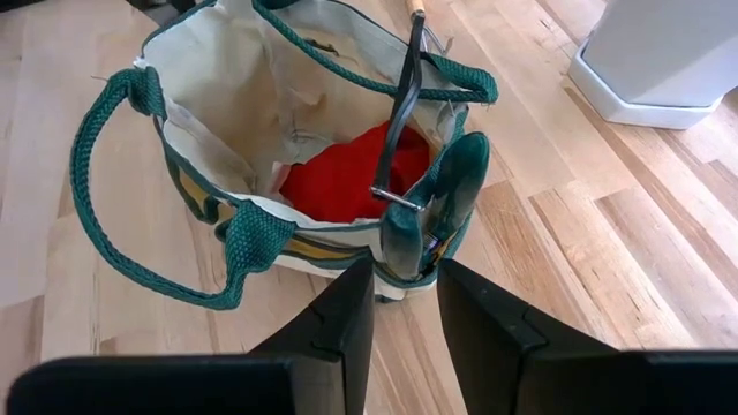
Depth estimate for the spot at [319, 34], please. In mm, please.
Answer:
About 222 mm
The spot at [505, 380] closer than the spot at [575, 171]?
Answer:
Yes
What's the straight distance from the spot at [509, 158] over to the spot at [248, 93] in mm?
Answer:
About 219 mm
Now find how far the spot at [368, 394] is from the spot at [575, 171]. In mm, please.
Answer:
About 242 mm
The spot at [368, 394] or the spot at [509, 158]: which one is farther away from the camera?
Answer:
The spot at [509, 158]
Does the spot at [423, 392] fall at a range of less than 500 mm from the camera?
Answer:
Yes
If I'm looking through this camera, how far away is the spot at [248, 93] in mm?
Answer:
About 271 mm
